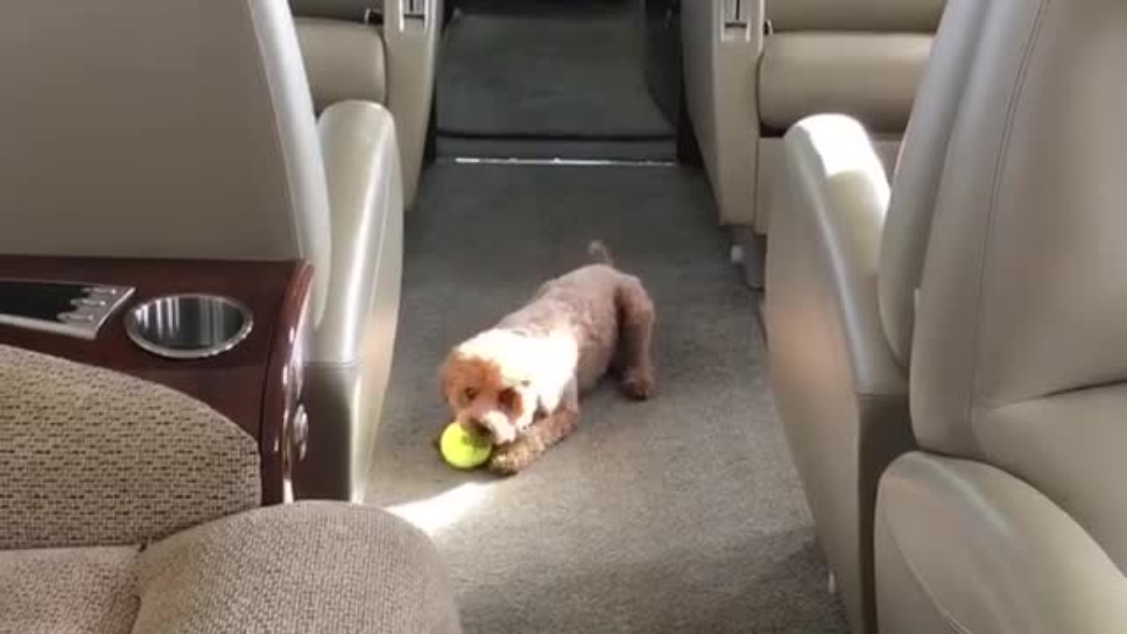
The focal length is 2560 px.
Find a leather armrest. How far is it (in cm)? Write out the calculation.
Location: (354, 302)
Edge pixels: (337, 495), (372, 104)
Apparent size = sqrt((372 - 337)**2 + (495 - 104)**2) = 393 px
Physical size ~ 37.8 cm
Distance from the camera = focal length * physical size / apparent size = 2560 * 37.8 / 393 = 246.2 cm
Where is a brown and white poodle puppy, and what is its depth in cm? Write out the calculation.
Location: (552, 360)
Edge pixels: (467, 427), (643, 287)
Apparent size = sqrt((643 - 467)**2 + (427 - 287)**2) = 225 px
Physical size ~ 26.3 cm
Distance from the camera = focal length * physical size / apparent size = 2560 * 26.3 / 225 = 299.2 cm
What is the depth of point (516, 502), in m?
2.883
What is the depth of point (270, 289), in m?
2.174
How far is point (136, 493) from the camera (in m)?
2.042
